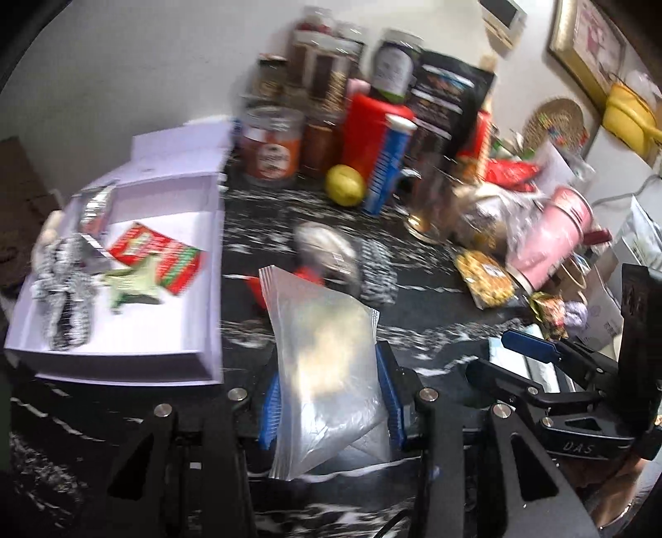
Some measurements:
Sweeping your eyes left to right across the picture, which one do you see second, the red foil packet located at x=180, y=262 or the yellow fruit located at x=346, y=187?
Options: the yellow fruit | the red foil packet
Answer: the yellow fruit
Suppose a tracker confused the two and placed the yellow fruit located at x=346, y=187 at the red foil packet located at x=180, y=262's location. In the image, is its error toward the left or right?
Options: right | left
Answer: left
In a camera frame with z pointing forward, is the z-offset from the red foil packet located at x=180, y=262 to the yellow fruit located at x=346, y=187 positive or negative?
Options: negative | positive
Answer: positive
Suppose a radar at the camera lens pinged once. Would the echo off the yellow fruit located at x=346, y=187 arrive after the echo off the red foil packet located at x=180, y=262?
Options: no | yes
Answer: yes
